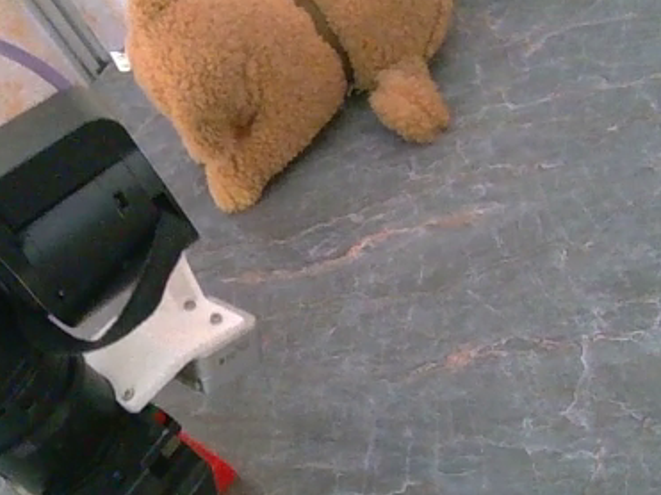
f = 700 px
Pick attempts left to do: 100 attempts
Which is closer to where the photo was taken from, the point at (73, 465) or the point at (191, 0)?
The point at (73, 465)

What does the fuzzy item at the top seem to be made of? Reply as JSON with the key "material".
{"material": "plush fabric"}

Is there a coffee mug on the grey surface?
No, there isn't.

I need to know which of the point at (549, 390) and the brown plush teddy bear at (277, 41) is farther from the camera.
The brown plush teddy bear at (277, 41)

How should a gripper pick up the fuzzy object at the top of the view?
Squeeze gently around its soft body.

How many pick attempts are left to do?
100 attempts

